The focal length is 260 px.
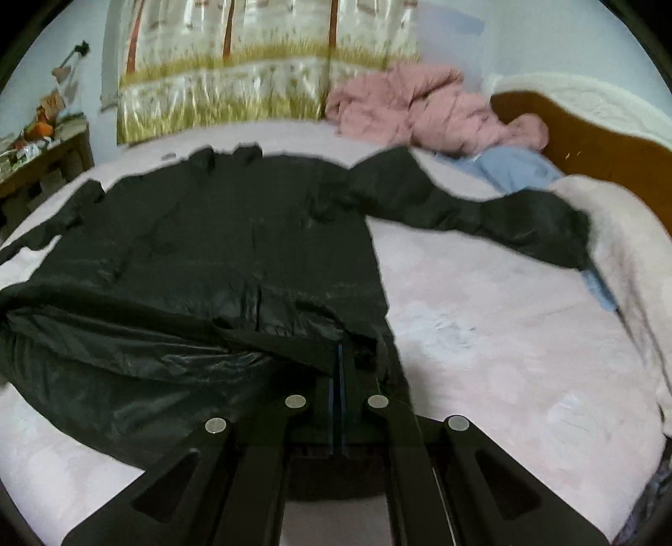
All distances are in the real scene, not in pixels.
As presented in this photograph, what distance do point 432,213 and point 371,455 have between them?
13.40 inches

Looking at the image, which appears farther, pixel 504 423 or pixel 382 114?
pixel 382 114

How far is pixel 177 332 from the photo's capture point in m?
0.164

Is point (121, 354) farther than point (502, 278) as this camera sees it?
No

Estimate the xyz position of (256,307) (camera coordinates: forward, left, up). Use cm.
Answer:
(20.4, 6.4, -2.0)

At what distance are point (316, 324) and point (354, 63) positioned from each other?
1266mm

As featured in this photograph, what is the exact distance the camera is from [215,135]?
2.719 ft

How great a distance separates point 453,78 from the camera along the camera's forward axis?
0.644 m

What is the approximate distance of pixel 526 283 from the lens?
263mm

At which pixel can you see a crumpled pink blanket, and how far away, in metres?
(420, 108), 0.703 metres

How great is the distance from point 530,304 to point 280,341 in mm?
271

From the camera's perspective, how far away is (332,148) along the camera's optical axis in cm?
65.7

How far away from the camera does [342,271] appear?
24.7cm

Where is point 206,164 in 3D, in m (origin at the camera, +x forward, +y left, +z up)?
(0.446, 0.265, 0.247)

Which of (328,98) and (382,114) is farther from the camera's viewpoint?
(328,98)

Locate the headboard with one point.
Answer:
(588, 147)

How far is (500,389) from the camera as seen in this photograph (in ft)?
0.519

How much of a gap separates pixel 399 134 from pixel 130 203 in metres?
0.814

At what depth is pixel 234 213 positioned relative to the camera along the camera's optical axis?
0.316 m
